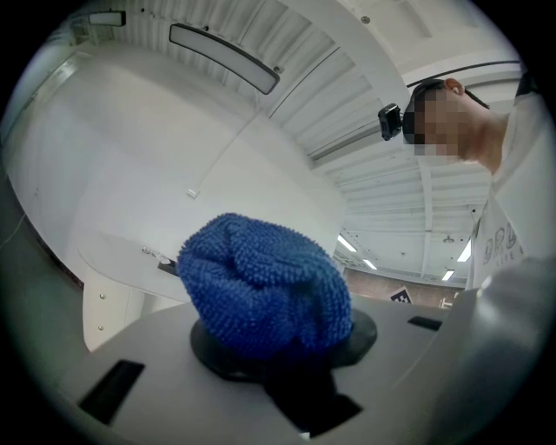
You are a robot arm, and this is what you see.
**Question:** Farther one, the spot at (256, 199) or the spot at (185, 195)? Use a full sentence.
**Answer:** Out of the spot at (256, 199) and the spot at (185, 195), the one further from the camera is the spot at (256, 199).

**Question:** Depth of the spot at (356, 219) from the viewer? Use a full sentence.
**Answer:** The camera is separated from the spot at (356, 219) by 2.54 meters.

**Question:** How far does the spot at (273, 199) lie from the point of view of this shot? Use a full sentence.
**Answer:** The distance between the lens and the spot at (273, 199) is 1.37 meters.

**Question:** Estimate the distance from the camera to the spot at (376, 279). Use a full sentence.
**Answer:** The spot at (376, 279) appears at a camera distance of 4.09 meters.

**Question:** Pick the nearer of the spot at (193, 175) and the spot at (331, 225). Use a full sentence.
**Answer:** Depth-wise, of the spot at (193, 175) and the spot at (331, 225), the nearer is the spot at (193, 175).

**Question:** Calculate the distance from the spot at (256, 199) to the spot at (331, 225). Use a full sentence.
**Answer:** distance from the spot at (256, 199) to the spot at (331, 225) is roughly 1.19 meters

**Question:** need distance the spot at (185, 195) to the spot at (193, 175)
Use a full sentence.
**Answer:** Measured in 3D, the distance from the spot at (185, 195) to the spot at (193, 175) is 0.19 meters.

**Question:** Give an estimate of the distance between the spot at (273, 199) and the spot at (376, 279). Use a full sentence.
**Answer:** The segment joining the spot at (273, 199) and the spot at (376, 279) has a length of 5.31 meters.

